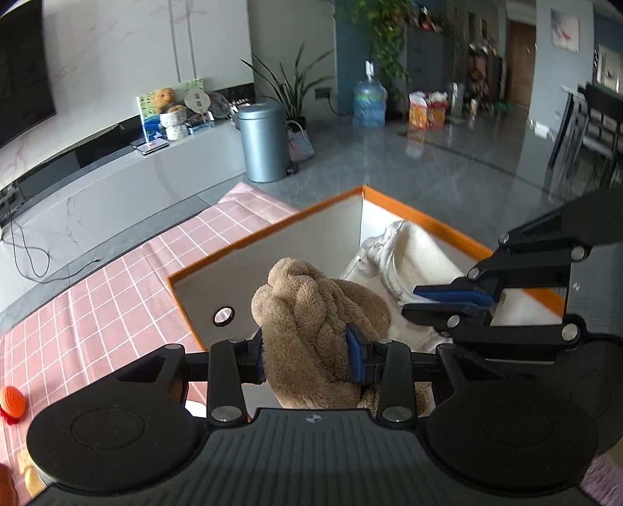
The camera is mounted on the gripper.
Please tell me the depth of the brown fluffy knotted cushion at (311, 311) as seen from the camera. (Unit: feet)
0.4 feet
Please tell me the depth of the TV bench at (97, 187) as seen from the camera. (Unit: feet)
3.4 feet
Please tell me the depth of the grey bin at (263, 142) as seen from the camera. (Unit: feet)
4.4 feet
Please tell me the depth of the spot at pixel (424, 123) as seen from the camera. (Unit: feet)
7.2 feet
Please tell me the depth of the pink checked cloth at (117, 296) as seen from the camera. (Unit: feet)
1.0 feet
